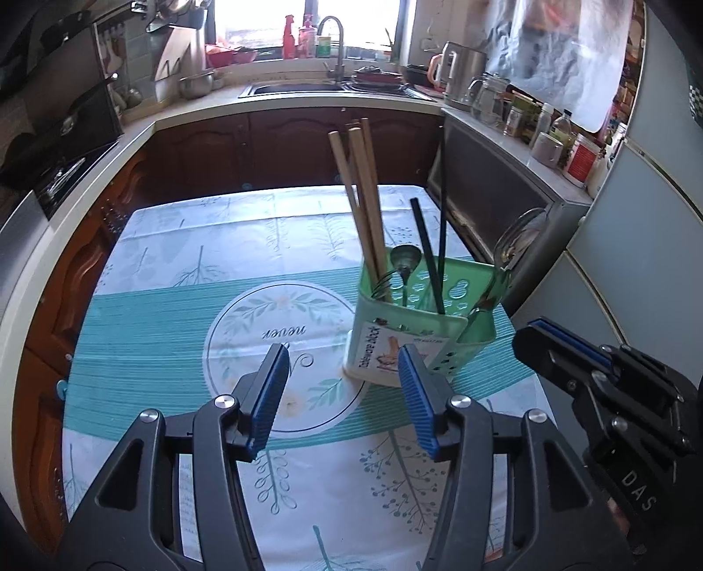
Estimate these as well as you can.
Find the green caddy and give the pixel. (x=421, y=325)
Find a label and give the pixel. (x=386, y=348)
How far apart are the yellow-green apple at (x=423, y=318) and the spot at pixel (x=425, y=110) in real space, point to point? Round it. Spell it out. Not in view
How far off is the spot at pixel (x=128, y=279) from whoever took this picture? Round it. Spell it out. Thirty-one centimetres
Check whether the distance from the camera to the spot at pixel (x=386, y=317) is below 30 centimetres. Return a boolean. True
